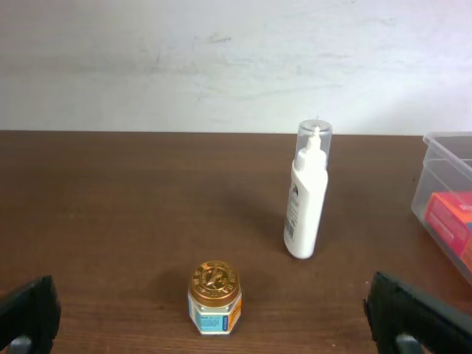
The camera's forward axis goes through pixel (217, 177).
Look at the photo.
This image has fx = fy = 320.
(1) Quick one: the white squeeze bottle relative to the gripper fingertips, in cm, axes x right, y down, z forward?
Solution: (8.6, -3.3, 20.0)
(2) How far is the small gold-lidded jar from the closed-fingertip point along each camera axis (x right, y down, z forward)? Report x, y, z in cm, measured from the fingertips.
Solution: (-0.2, 5.7, 15.2)
